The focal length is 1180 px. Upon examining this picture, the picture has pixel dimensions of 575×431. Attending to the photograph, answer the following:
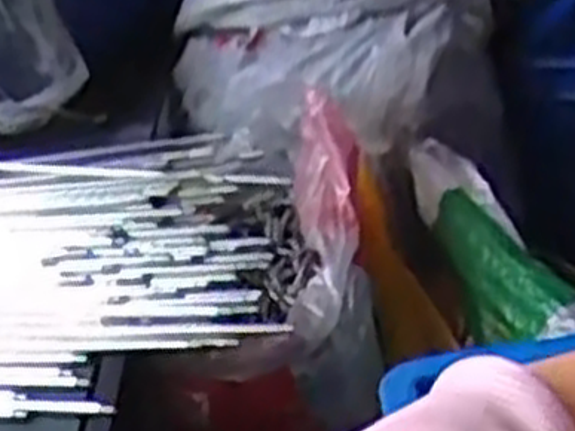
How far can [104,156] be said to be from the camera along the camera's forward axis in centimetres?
110.8

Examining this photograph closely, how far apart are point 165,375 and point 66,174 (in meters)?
0.231

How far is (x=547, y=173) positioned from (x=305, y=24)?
17.31 inches

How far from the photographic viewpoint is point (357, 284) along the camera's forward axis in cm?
101.5

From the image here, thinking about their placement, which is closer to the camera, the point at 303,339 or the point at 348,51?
the point at 303,339

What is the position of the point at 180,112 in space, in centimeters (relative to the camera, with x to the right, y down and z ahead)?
(-12.8, -12.3, 144.3)

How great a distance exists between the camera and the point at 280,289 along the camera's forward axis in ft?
3.500

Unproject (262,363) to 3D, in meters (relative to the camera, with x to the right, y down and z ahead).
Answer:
(-0.019, 0.113, 0.894)

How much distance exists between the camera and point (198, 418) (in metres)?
0.948

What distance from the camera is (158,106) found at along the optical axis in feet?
4.710

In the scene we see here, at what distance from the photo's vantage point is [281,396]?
2.965 feet

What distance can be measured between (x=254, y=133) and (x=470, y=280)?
0.952ft

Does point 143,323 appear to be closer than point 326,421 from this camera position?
Yes

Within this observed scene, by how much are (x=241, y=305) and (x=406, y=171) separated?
601 mm

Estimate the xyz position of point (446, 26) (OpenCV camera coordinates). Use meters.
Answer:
(0.190, -0.224, 1.432)

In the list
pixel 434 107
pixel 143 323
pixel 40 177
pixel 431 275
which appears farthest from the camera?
pixel 434 107

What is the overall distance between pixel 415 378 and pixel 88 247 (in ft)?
0.856

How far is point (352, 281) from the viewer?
3.287 feet

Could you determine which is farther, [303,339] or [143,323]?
[303,339]

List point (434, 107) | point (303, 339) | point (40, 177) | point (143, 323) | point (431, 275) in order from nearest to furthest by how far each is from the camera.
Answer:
point (143, 323)
point (303, 339)
point (40, 177)
point (431, 275)
point (434, 107)

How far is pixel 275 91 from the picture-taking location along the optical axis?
1247 millimetres

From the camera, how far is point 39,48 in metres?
1.202
